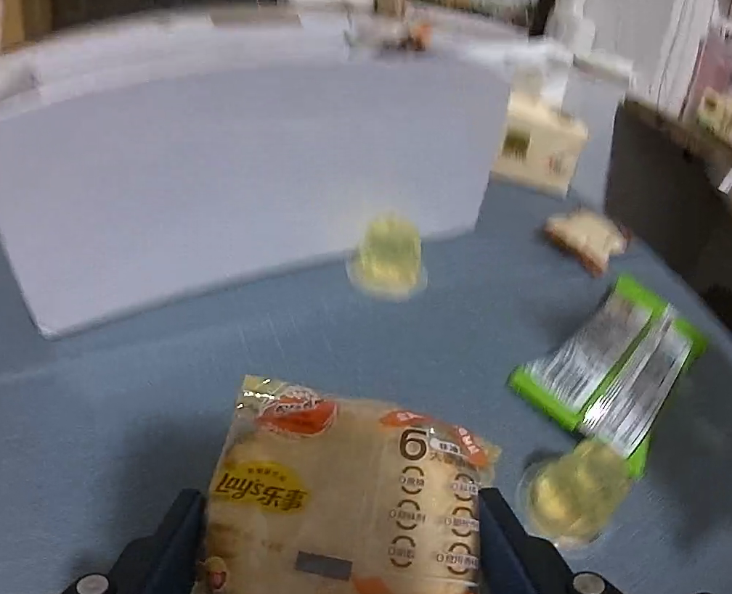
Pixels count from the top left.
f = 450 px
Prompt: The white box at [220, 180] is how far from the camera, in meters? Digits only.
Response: 0.194

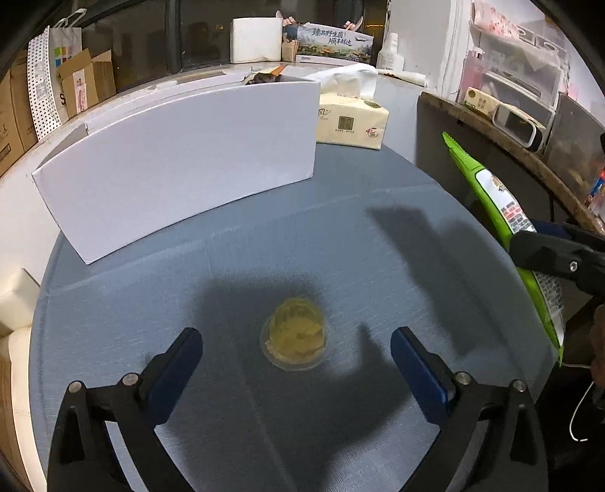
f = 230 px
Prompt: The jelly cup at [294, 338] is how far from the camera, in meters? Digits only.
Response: 0.146

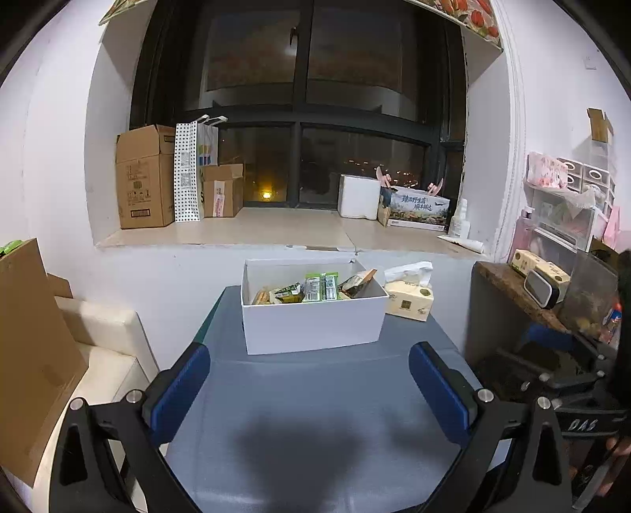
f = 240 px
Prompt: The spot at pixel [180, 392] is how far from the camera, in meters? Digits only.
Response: 0.079

